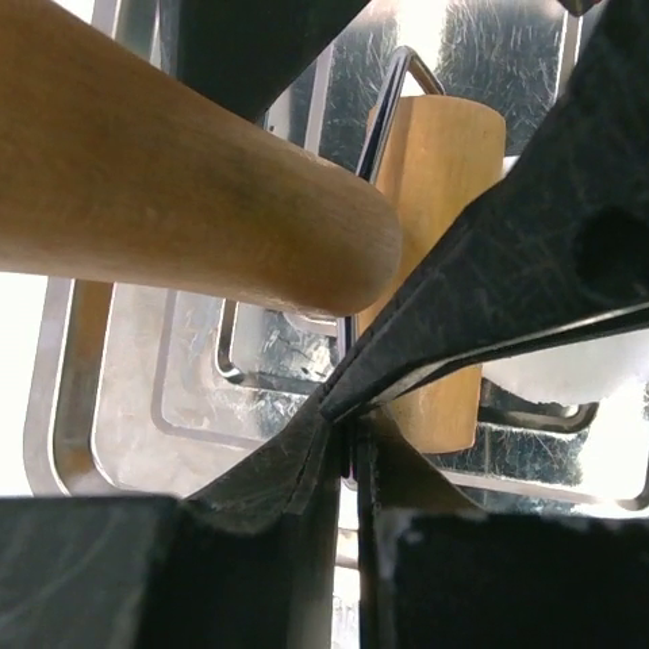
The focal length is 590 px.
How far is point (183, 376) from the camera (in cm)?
21.4
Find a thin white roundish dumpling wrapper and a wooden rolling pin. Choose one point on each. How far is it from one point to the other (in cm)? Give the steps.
Thin white roundish dumpling wrapper: pixel (568, 375), depth ≈ 18.4 cm
Wooden rolling pin: pixel (11, 152), depth ≈ 5.6 cm
Gap in the image plane ≈ 10.1 cm
Depth gap = 18.4 - 5.6 = 12.8 cm
Distance = sqrt(gap in the image plane^2 + depth gap^2) = sqrt(10.1^2 + 12.8^2) = 16.3 cm
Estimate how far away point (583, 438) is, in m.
0.194
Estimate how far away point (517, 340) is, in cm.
6.5
